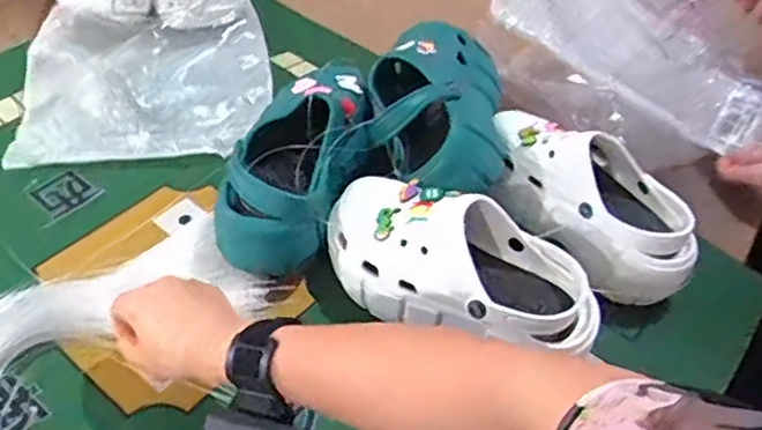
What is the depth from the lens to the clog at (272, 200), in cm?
67.8
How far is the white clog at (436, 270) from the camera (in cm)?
61.3
